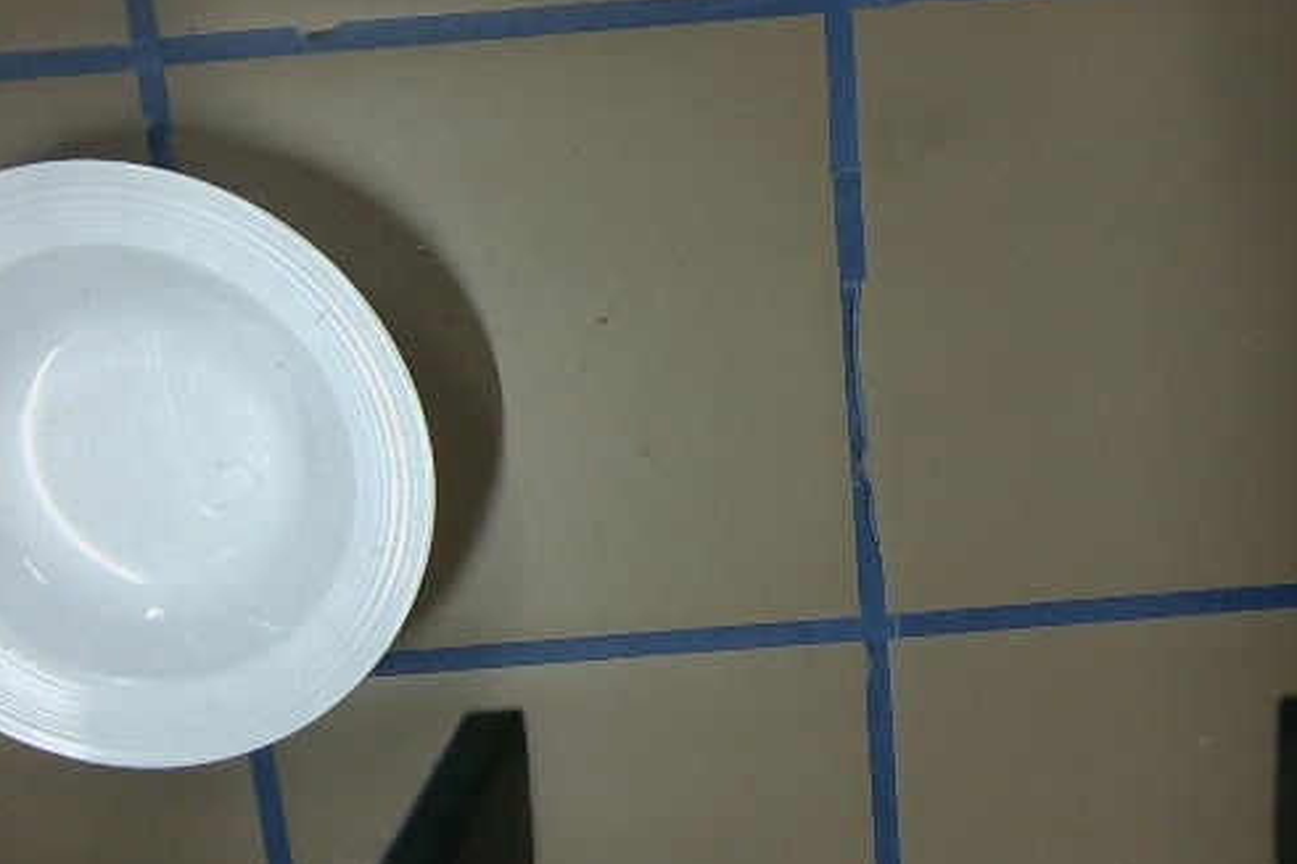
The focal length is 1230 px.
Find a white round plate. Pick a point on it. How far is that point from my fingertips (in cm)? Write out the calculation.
Where the fingertips would meet: pixel (893, 730), depth ≈ 16.0 cm
White round plate: pixel (196, 461), depth ≈ 45.6 cm
Ahead = object depth - fingertip depth = 45.6 - 16.0 = 29.6 cm
Right of the fingertips ≈ -23.7 cm
Down from the fingertips ≈ 0.7 cm
Straight-line distance = √(ahead² + right² + down²) = √(29.6² + (-23.7)² + 0.7²) = 37.9 cm
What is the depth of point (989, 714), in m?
0.48
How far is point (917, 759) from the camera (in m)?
0.49
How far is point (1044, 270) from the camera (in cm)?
45.4
